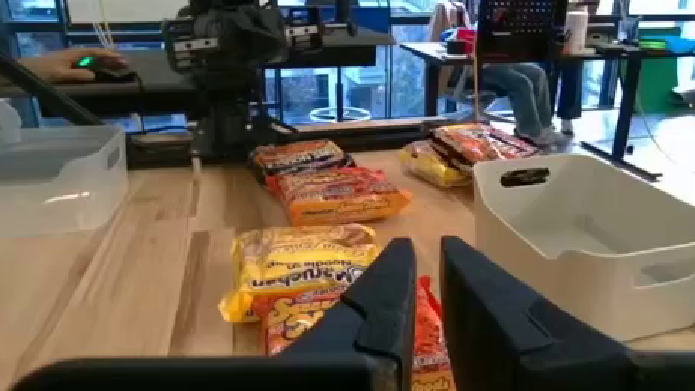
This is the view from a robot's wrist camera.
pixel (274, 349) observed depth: 321 mm
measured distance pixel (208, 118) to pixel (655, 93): 4629 mm
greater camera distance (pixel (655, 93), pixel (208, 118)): pixel (655, 93)
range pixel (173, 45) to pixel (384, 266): 499 mm
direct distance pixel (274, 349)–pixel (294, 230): 138 mm
